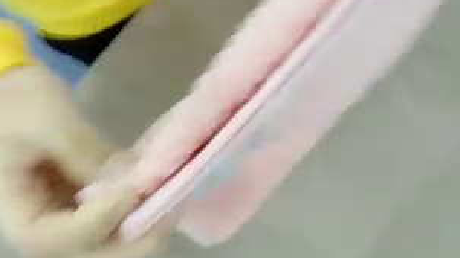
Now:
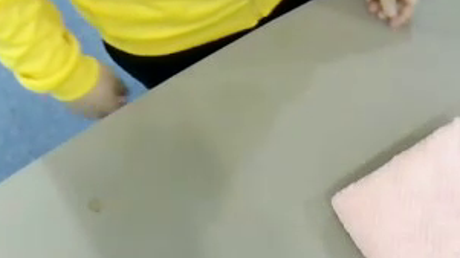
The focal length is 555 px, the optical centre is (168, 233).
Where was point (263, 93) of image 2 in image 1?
[176, 66]
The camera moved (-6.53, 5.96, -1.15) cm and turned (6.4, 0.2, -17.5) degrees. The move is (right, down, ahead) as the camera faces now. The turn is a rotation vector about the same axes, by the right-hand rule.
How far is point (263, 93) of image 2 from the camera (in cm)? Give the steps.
Match in image 1: (176, 66)
Lens distortion: too large to triangulate
Estimated depth ≈ 69.8 cm
